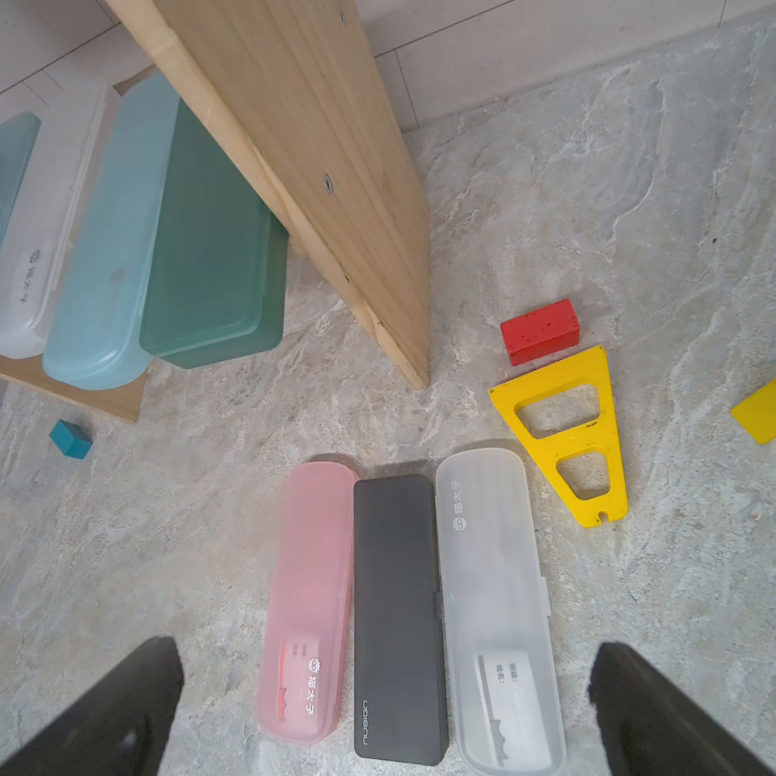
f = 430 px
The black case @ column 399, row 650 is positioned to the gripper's right.
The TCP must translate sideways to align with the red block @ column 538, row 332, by 12.7 cm to the right.
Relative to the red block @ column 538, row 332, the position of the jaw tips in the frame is lower.
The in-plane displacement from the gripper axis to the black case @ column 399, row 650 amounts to 1.1 cm to the right and 21.9 cm down.
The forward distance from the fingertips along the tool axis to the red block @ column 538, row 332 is 29.2 cm.
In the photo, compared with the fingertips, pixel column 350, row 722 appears lower.
